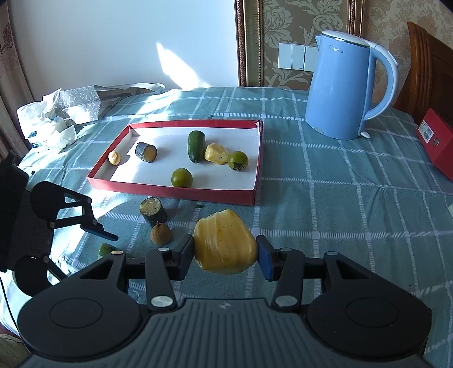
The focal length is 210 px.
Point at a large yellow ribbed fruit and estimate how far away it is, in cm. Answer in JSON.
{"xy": [224, 246], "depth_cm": 12.9}
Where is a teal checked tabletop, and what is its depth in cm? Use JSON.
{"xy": [339, 184], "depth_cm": 33.3}
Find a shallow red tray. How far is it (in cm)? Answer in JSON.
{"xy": [181, 193], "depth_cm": 32.0}
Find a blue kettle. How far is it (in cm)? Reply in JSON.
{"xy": [345, 87], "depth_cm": 34.3}
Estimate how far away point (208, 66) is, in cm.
70.4
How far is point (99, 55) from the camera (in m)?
0.675
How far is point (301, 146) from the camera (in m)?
0.408
